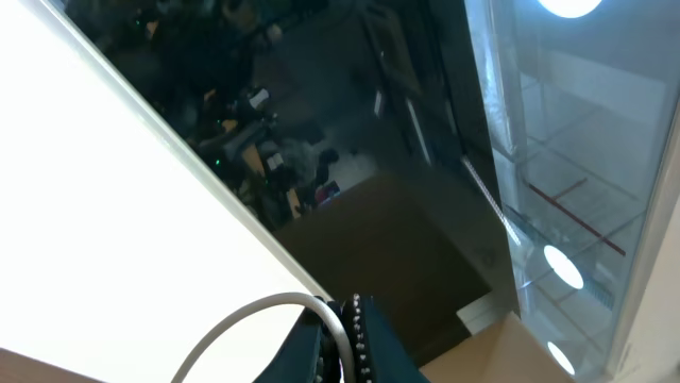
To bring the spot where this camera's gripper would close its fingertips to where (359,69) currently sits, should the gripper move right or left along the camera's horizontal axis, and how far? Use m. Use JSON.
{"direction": "right", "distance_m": 0.030}

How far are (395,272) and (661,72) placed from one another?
0.76 m

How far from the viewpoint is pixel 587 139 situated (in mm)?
1056

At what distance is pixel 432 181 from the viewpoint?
0.75 m

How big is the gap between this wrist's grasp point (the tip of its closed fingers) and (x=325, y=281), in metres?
0.69

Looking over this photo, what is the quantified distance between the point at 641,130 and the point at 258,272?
3.335 ft

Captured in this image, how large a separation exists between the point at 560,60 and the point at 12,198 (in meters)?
1.22

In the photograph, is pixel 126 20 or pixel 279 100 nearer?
pixel 126 20

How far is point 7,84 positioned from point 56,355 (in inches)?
16.48

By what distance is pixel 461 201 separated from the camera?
810 millimetres

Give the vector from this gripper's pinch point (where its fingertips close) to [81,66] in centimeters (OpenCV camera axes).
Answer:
(-25.5, -15.7, 24.0)

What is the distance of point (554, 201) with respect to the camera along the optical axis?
4.469ft

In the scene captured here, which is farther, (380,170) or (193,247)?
(380,170)

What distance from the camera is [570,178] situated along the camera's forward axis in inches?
47.66

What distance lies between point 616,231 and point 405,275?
851 mm

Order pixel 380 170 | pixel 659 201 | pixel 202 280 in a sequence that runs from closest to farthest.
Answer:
pixel 202 280
pixel 380 170
pixel 659 201

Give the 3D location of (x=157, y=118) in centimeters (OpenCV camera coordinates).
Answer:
(-21.9, -8.7, 40.7)

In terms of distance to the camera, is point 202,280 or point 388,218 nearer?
point 202,280

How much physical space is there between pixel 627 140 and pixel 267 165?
98.6 cm

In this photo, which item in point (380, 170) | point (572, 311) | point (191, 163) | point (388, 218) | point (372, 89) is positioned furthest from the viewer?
point (572, 311)

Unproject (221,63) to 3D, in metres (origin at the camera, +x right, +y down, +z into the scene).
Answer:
(-0.178, -0.189, 0.507)

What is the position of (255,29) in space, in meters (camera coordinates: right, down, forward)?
(-0.127, -0.238, 0.503)

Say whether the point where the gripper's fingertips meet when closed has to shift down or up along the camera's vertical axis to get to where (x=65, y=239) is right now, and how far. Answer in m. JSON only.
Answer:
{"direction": "down", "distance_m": 0.026}

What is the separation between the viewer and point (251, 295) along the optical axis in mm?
596

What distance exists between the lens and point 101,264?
18.15 inches

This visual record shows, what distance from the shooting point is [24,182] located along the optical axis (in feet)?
1.22

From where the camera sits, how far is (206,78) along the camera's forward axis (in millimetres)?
509
